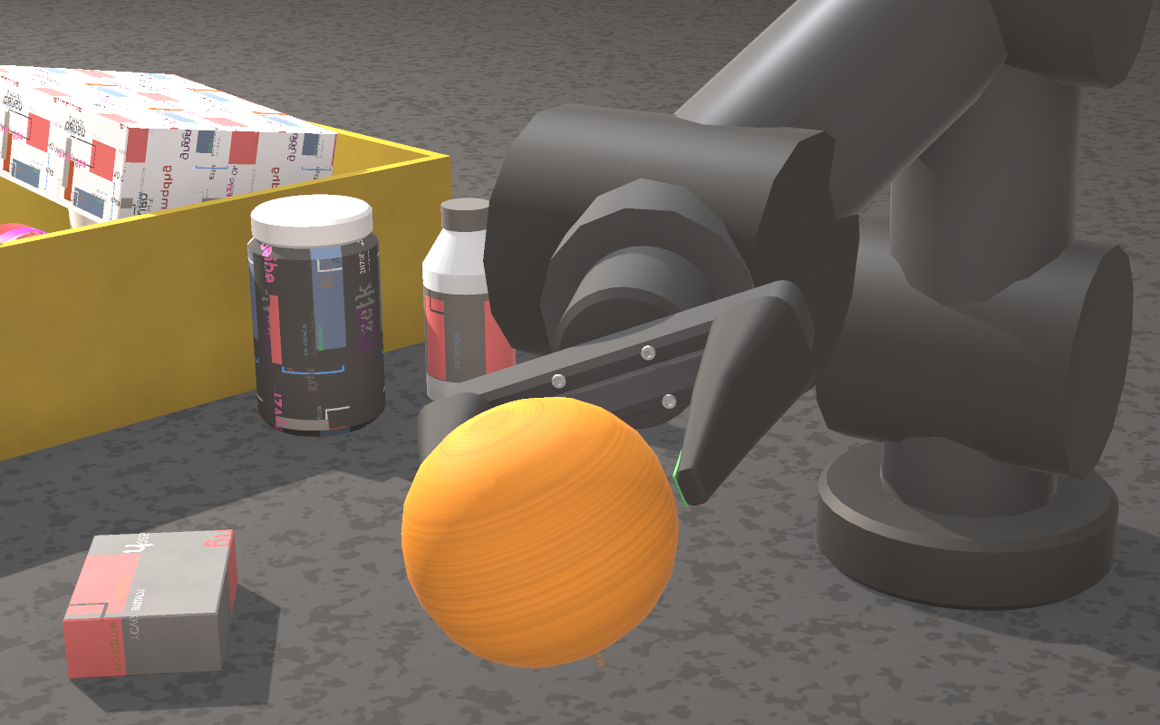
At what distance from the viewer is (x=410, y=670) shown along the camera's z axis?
32.10 inches

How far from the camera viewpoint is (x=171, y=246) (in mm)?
1093

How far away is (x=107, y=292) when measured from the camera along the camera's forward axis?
107.0cm

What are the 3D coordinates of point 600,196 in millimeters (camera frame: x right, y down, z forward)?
(8, -65, 741)

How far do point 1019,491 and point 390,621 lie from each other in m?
0.296

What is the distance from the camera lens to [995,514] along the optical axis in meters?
0.879

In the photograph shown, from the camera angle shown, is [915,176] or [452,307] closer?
[915,176]

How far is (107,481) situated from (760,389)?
527 mm

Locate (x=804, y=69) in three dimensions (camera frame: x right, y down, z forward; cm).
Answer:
(9.1, -11.8, 76.3)

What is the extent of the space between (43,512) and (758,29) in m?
1.653

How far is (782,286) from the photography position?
0.644 meters

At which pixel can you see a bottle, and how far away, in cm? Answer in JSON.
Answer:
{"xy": [460, 302], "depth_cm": 110.4}

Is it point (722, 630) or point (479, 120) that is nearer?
point (722, 630)

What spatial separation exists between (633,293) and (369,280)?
0.422m

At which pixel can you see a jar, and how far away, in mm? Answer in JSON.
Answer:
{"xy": [316, 314], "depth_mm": 1051}

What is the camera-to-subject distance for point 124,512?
38.55 inches

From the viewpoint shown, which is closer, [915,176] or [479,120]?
[915,176]

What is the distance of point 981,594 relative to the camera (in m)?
0.859

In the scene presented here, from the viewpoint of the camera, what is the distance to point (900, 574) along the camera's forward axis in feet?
2.852
